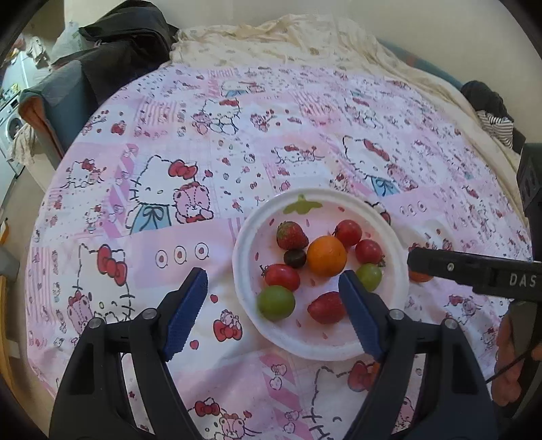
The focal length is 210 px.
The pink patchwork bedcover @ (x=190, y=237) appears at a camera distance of twenty centimetres.
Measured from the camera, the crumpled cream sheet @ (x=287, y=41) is eighty-six centimetres away.
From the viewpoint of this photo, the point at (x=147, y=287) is seventeen centimetres away.
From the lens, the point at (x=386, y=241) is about twenty-three centimetres away.
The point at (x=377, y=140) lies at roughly thirty-five centimetres from the camera.
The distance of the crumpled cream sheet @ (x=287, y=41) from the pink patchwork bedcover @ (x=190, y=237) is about one hundred twenty-two centimetres.
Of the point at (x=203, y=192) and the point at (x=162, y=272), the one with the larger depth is the point at (x=203, y=192).
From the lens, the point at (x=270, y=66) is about fifty-nine centimetres away.
